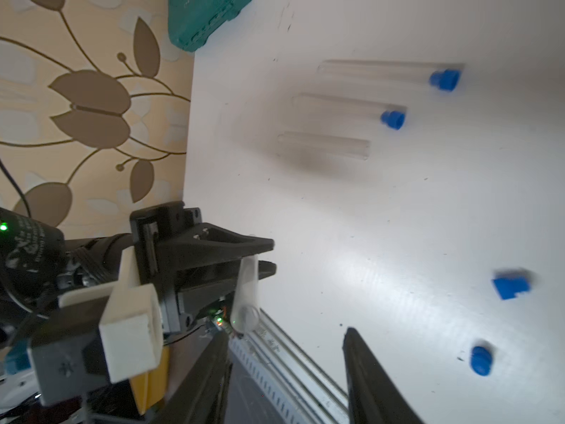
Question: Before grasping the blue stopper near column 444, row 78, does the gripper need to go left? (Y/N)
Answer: N

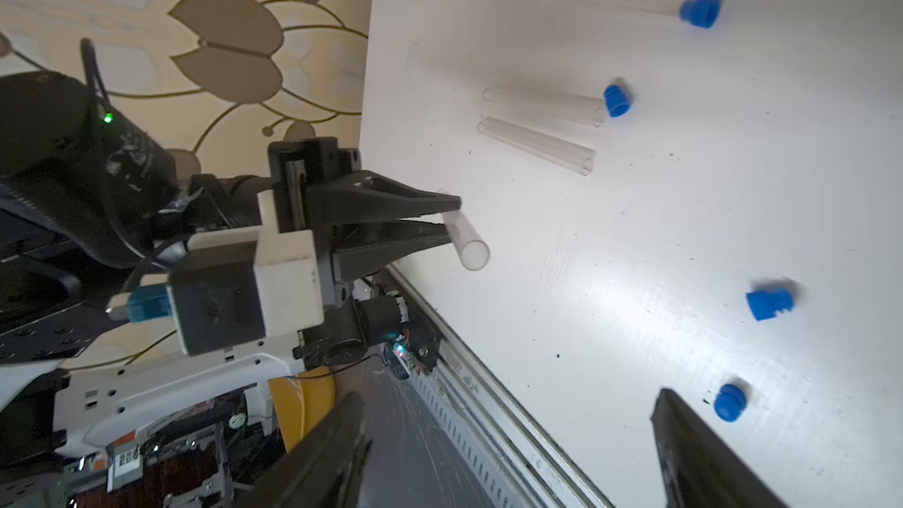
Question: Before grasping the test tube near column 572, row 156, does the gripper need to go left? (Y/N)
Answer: N

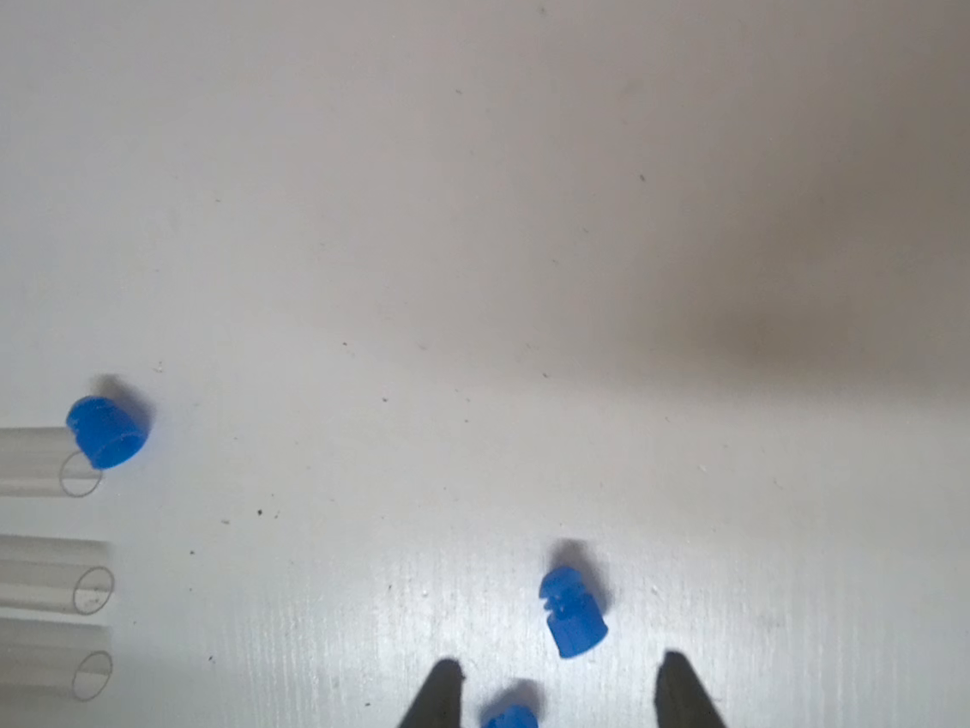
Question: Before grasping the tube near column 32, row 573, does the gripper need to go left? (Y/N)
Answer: Y

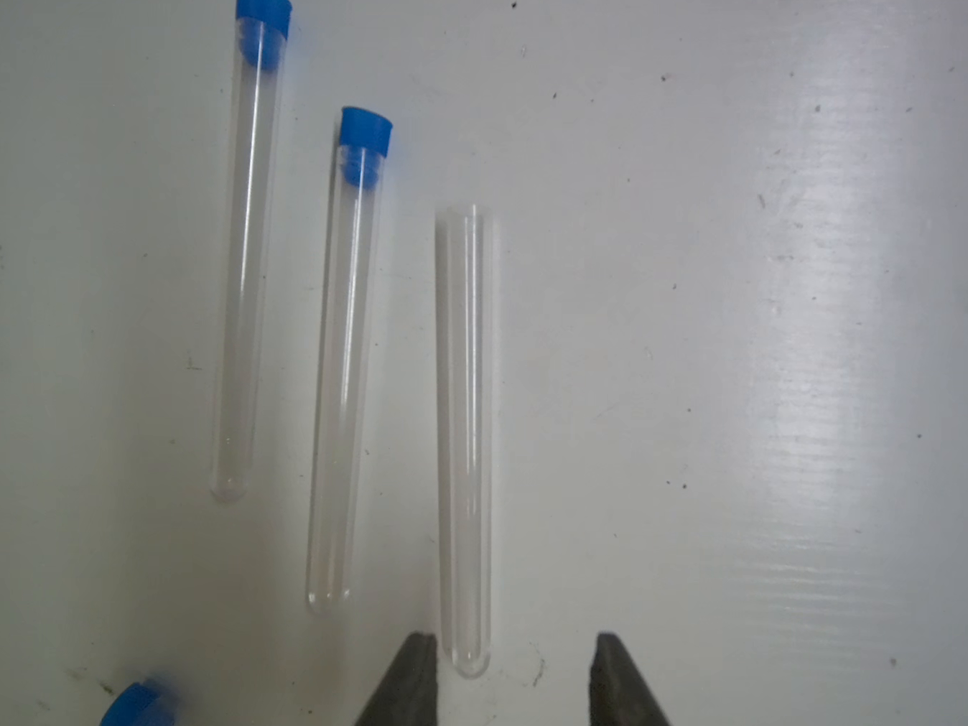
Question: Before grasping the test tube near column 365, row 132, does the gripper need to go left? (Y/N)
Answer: Y

